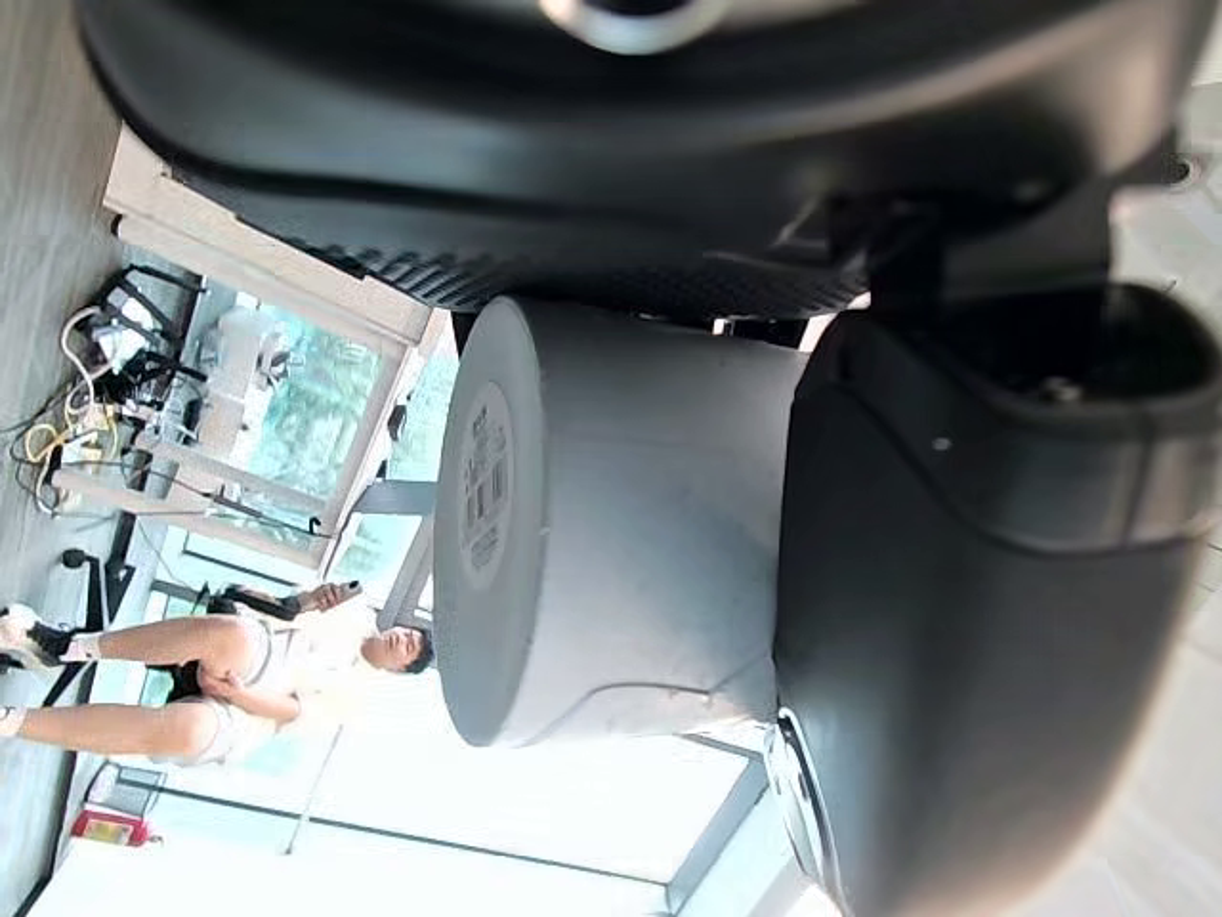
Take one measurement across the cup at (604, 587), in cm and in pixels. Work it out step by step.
Real size ≈ 5.3 cm
Edge pixels: (589, 736), (632, 318)
Size in the image = √((632 - 589)² + (736 - 318)²) = 420 px
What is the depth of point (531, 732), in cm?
6.7
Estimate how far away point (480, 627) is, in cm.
7.6
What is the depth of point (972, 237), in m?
0.047
